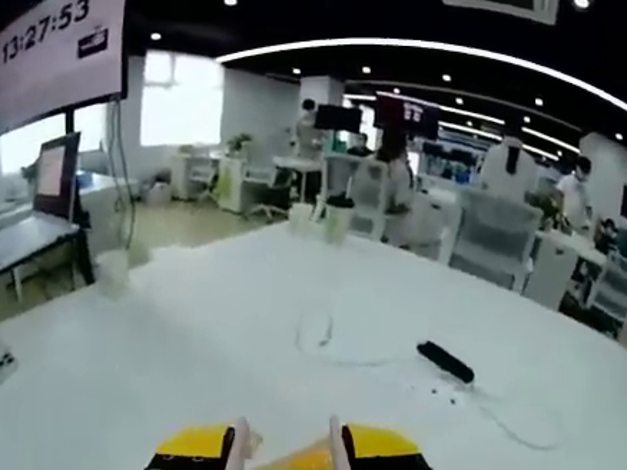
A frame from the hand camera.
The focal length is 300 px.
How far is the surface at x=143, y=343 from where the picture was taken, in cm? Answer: approximately 40.9 centimetres
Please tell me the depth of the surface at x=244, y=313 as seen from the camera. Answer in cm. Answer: approximately 53.3 centimetres
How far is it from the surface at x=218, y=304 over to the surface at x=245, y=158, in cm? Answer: approximately 347.9 centimetres
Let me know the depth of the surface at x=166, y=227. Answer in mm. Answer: approximately 3305 millimetres
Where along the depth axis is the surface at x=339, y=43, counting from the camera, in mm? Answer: approximately 3607 millimetres
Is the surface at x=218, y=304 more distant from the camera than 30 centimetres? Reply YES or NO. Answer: YES
